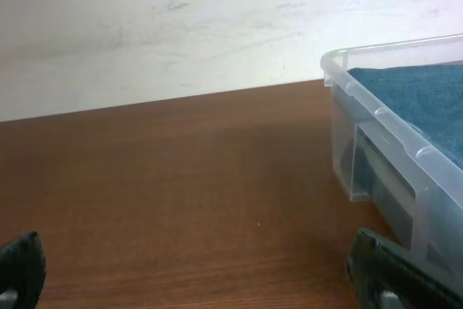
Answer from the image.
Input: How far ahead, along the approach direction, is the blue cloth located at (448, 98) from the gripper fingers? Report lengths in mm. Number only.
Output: 203
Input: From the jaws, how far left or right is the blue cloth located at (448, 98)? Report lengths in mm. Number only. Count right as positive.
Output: 231
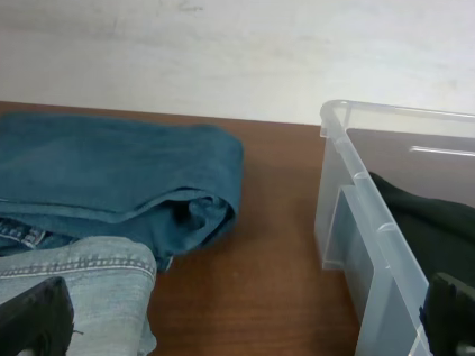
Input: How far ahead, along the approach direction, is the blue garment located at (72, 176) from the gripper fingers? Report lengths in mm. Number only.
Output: 226
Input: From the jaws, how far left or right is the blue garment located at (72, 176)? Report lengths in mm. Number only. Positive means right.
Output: -166
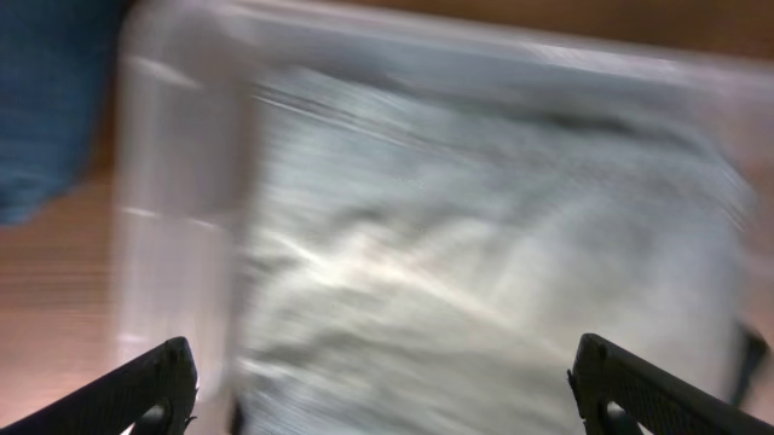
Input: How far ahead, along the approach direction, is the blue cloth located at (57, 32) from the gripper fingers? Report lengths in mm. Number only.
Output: 173
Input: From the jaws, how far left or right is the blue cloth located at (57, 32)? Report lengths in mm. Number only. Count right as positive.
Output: -187
